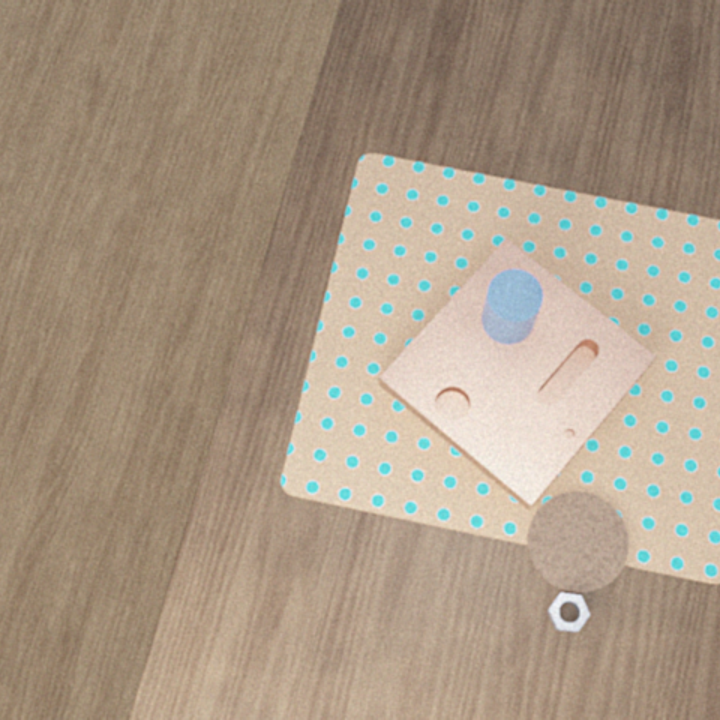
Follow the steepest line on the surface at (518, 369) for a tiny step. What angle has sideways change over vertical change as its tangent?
about 90°
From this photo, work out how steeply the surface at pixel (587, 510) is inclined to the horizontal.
about 0°
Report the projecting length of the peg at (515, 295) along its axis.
about 6.8 centimeters
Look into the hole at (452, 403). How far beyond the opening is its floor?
about 1.9 centimeters
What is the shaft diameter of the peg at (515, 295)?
about 5.2 centimeters
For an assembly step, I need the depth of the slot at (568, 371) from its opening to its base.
about 2.5 centimeters
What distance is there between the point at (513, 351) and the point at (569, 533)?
about 18.1 centimeters
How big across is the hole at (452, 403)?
about 3.4 centimeters
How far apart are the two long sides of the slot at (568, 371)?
about 2.2 centimeters
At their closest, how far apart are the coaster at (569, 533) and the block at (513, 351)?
about 0.6 centimeters
